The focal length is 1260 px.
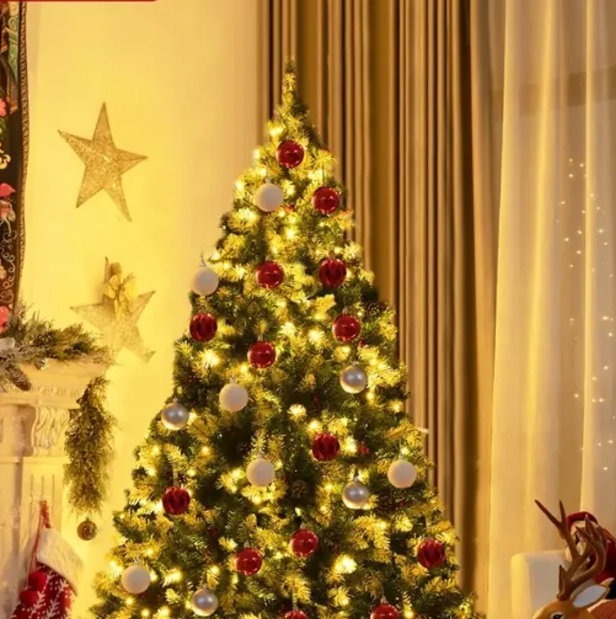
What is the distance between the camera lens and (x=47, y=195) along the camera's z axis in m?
4.56

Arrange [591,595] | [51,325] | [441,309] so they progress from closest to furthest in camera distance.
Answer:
[591,595], [51,325], [441,309]

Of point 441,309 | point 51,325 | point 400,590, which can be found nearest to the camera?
point 400,590

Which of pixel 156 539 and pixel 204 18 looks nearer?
pixel 156 539

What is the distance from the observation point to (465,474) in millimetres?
4760

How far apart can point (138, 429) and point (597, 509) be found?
1.77 meters

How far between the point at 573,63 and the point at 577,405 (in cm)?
129

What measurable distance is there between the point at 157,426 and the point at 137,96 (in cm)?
193

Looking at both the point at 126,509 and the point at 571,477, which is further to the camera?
the point at 571,477

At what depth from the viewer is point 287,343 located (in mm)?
3492

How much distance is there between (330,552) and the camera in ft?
11.0

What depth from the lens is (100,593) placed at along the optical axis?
344 cm

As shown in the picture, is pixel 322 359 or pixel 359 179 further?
pixel 359 179

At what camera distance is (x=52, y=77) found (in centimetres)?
463

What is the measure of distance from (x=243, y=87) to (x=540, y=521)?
2326 millimetres

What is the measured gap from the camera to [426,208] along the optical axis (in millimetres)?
4939

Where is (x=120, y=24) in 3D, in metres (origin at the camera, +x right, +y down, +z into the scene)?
(-0.74, -1.12, 4.97)

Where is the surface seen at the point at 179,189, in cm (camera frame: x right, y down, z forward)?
(-53, -50, 519)

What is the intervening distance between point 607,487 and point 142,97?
7.70 ft

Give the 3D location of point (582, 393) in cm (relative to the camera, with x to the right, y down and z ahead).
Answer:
(100, 31, 461)

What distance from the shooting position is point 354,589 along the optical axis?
334 cm

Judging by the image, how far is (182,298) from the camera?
17.0 feet

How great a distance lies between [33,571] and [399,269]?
1.94 m
